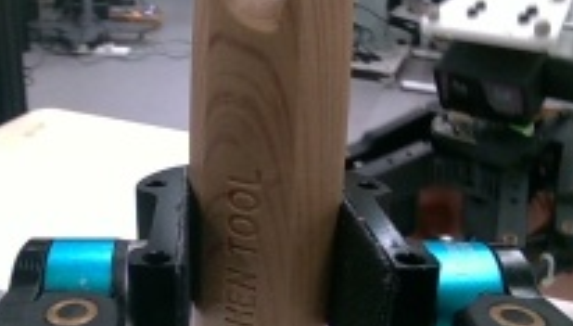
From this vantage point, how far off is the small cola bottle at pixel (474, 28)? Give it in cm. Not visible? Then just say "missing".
missing

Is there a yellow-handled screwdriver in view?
No

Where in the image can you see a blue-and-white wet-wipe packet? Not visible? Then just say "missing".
missing

